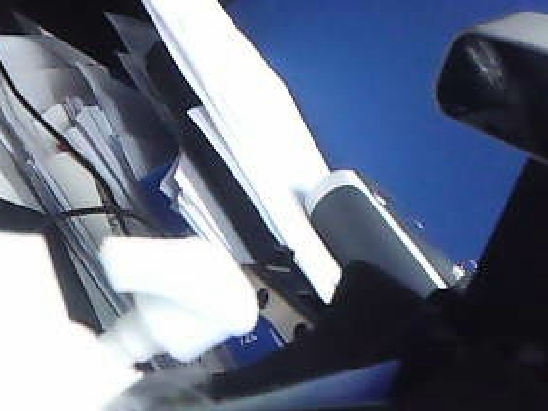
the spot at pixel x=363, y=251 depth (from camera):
20.3 inches.
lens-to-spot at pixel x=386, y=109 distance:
28.3 inches.
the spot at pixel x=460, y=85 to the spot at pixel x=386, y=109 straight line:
20.6 inches.
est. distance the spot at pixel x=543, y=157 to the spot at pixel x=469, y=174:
20.8 inches.
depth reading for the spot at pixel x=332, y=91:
28.6 inches.
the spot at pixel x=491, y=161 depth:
27.7 inches.
